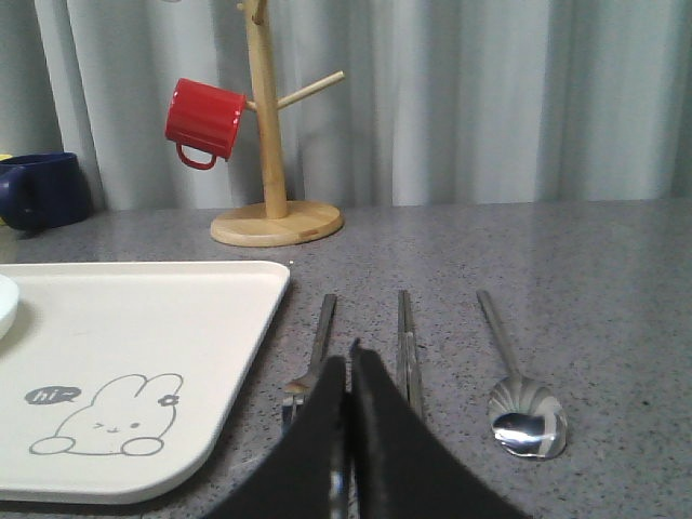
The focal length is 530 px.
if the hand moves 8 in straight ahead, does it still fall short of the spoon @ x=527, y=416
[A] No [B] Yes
A
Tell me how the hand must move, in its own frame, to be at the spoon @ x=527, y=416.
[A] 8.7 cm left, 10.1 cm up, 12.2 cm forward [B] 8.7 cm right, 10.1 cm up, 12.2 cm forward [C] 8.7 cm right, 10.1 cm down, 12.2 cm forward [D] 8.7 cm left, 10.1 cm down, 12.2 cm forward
C
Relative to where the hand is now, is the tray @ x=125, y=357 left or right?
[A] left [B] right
A
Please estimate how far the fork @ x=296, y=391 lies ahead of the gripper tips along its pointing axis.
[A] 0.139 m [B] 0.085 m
A
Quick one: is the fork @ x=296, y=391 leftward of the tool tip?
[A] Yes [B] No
A
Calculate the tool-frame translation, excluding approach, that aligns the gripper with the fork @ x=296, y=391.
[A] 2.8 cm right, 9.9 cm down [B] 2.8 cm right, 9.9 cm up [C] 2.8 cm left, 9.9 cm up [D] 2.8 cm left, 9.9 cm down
D
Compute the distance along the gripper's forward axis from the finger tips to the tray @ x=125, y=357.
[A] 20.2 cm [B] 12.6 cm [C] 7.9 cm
A
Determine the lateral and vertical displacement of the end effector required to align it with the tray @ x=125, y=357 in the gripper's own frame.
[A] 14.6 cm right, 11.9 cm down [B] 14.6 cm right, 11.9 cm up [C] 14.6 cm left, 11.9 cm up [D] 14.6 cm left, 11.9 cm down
D
